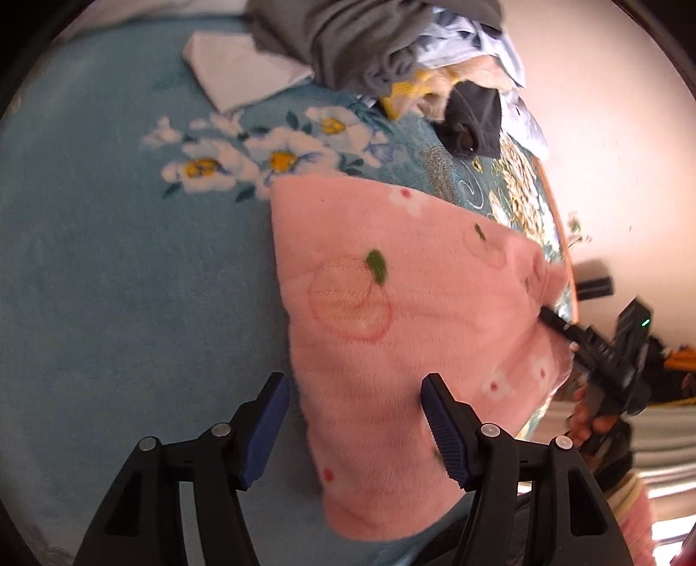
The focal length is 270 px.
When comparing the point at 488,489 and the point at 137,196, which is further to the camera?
the point at 137,196

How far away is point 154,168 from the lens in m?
0.136

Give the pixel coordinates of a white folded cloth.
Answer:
[235, 74]

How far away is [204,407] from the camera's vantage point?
0.142 metres

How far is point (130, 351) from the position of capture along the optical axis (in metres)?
0.119

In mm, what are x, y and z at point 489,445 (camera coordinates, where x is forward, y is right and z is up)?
(66, 42, -43)

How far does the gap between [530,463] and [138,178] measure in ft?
0.856

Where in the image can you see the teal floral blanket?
[109, 283]

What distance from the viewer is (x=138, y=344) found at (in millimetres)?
123

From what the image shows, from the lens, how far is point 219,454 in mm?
62

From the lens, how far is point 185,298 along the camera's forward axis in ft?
0.474

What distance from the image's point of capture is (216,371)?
150 mm

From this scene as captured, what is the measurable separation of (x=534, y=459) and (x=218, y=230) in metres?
0.207

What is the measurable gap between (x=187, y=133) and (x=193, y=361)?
0.576 feet

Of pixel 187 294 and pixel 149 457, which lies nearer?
pixel 149 457

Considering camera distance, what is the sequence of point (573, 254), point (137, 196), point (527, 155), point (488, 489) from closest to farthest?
point (488, 489) < point (137, 196) < point (527, 155) < point (573, 254)

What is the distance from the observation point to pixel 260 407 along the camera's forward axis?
3.52 inches

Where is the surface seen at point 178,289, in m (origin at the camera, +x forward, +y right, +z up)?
(0.142, -0.109, 0.010)

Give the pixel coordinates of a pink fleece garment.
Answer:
(392, 314)
